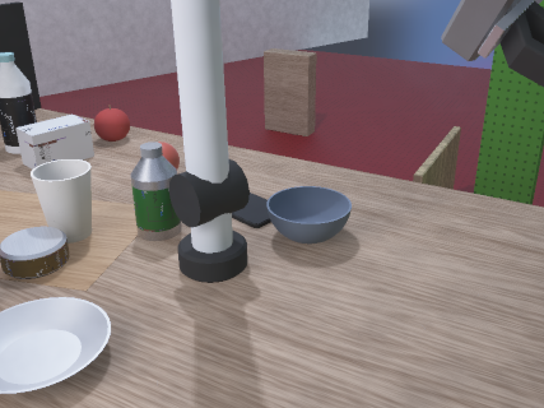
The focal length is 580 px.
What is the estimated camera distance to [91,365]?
0.613 metres

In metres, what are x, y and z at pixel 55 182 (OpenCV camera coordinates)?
(-0.290, -0.028, 0.784)

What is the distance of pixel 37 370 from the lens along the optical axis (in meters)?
0.602

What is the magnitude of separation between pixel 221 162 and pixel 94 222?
0.297 meters

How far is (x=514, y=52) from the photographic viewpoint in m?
0.313

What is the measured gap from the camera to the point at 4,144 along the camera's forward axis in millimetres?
1207

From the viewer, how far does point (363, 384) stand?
582 millimetres

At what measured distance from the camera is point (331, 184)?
101.2 cm

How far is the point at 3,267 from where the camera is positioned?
0.759 metres

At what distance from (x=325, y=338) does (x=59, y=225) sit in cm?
41.5

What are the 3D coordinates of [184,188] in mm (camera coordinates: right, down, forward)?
(-106, -19, 703)

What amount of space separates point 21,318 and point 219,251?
23.9 cm

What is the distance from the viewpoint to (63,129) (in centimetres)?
107.6

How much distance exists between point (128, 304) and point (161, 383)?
0.481 feet
